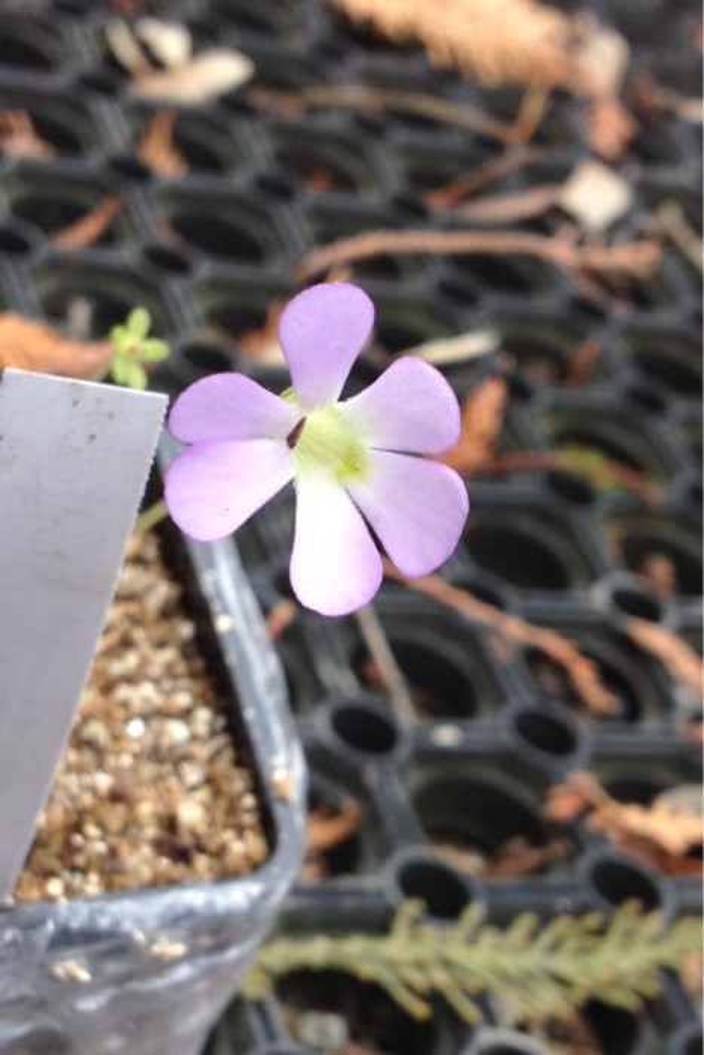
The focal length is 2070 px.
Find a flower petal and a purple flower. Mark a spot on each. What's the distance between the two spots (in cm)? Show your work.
Flower petal: at (332, 550), depth ≈ 16.9 cm
Purple flower: at (326, 457), depth ≈ 17.3 cm
Offset across the image ≈ 0.8 cm
Depth offset = 17.3 − 16.9 = 0.4 cm
Distance = √(offset across the image² + depth offset²) = √(0.8² + 0.4²) = 0.9 cm
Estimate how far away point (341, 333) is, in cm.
16.6
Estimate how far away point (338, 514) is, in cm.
17.0
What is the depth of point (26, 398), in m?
0.168
